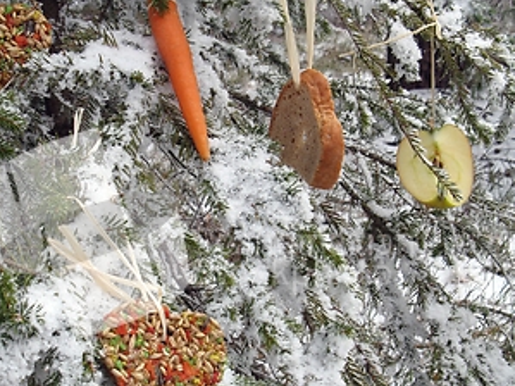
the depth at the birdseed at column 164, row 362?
72.6 cm

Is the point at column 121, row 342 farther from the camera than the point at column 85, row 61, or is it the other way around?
The point at column 85, row 61

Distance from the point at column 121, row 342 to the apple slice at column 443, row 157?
36.2 cm

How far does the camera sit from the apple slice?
93.3 cm

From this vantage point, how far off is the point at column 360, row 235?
106.7 cm

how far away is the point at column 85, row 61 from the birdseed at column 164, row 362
27.8 cm

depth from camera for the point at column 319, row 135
83.8 cm

